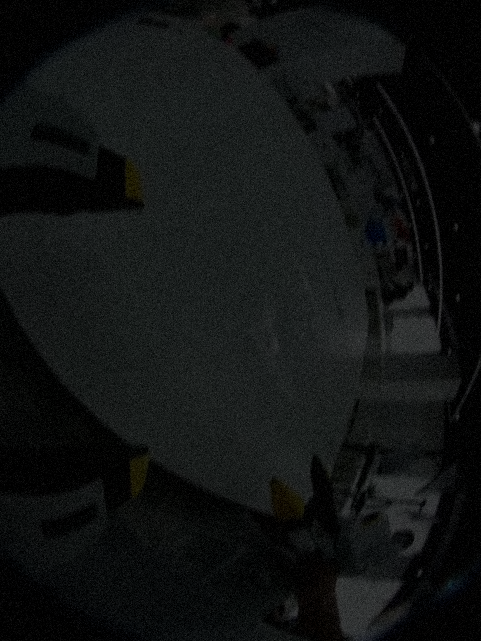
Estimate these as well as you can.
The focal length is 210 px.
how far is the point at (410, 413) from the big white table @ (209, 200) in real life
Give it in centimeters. Approx. 508.8 cm.
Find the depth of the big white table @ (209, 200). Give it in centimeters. Approx. 23.1 cm.
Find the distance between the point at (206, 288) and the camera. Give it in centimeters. Approx. 22.5 cm.
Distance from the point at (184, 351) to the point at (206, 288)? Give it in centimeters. Approx. 7.1 cm.
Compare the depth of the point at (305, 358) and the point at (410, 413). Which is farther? The point at (410, 413).
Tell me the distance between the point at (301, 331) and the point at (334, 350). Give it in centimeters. Approx. 23.1 cm.
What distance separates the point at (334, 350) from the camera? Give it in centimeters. Approx. 55.7 cm.
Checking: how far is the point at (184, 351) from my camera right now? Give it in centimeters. Approx. 20.1 cm.
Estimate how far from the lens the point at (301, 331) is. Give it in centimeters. Approx. 39.2 cm.
